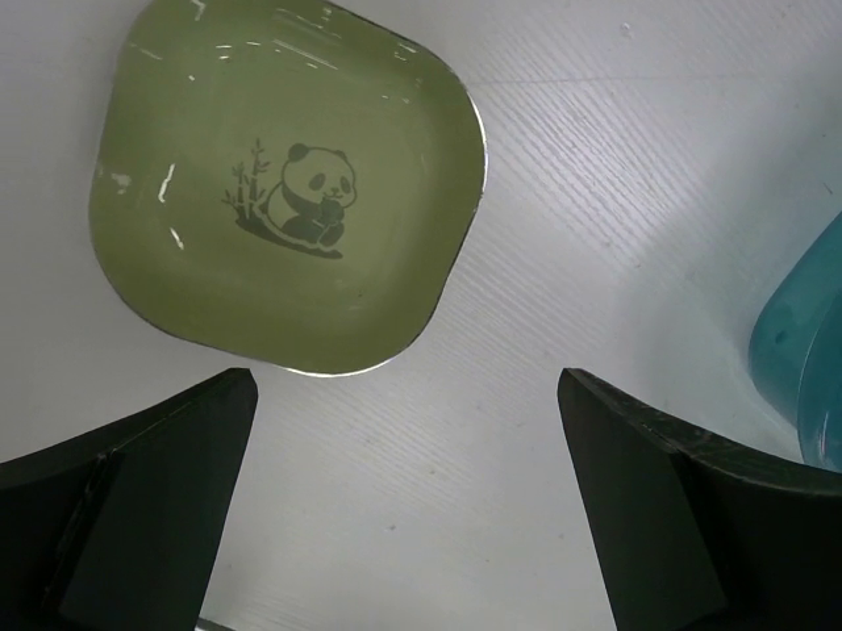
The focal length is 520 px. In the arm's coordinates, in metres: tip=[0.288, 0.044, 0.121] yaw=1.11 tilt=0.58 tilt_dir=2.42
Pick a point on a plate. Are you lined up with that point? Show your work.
Plate: pixel (291, 174)
Where the gripper would land: (375, 285)
Gap right in the picture ≈ -0.035 m
Gap up in the picture ≈ 0.053 m
Picture right, in the arm's axes = (cos(yaw), sin(yaw)) = (cos(1.11), sin(1.11)) = (0.445, 0.896)
Picture up, in the arm's axes = (-sin(yaw), cos(yaw)) = (-0.896, 0.445)
Move = gap right * picture right + gap up * picture up = -0.035 * (0.445, 0.896) + 0.053 * (-0.896, 0.445) = (-0.063, -0.008) m
Target = tip + move = (0.288, 0.044) + (-0.063, -0.008) = (0.225, 0.036) m
Length of the move = sqrt((-0.063)^2 + (-0.008)^2) = 0.064 m
Lined up (within 0.02 m)? 0.064 >= 0.02, so no
